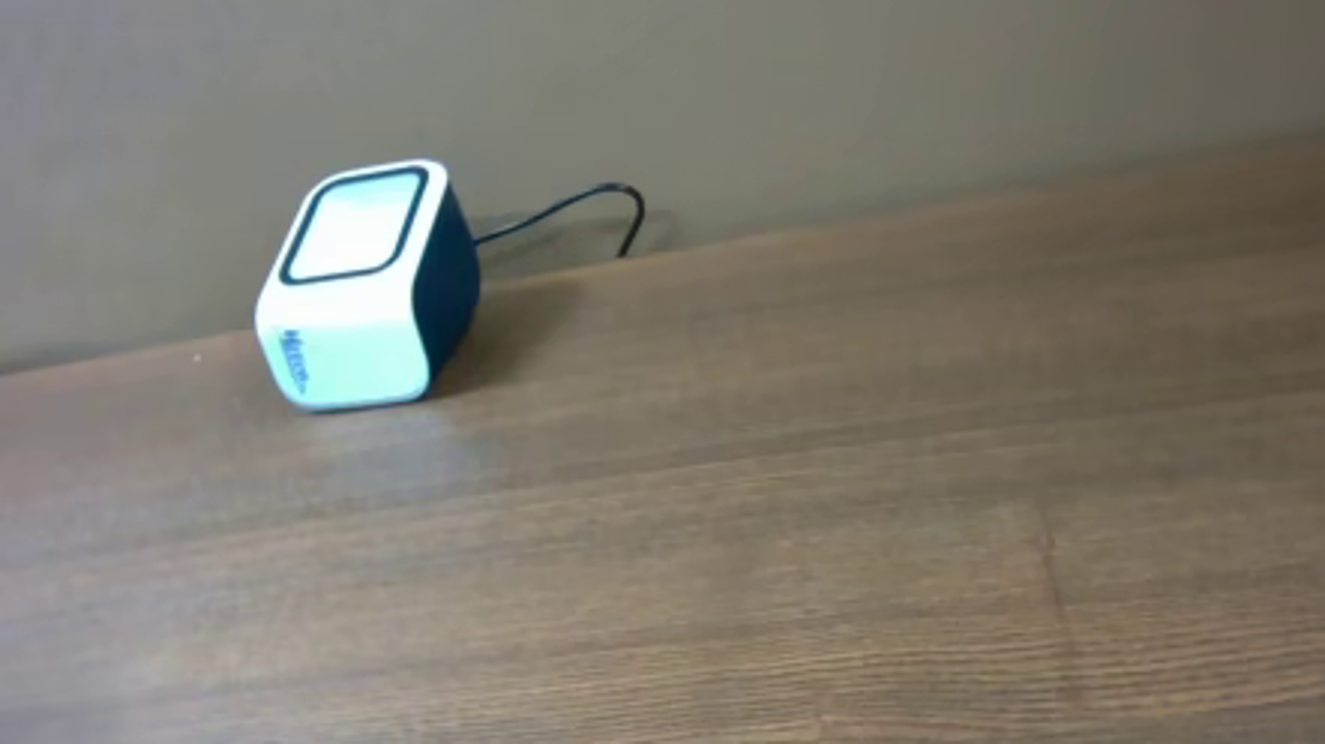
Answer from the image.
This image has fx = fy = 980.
> how wide is the white barcode scanner seen at x=364, y=310, more than 6.6 cm? True or false?
true
> Range to the white barcode scanner seen at x=364, y=310? (in centimetres) Tell me briefly.
Approximately 47.5 cm.
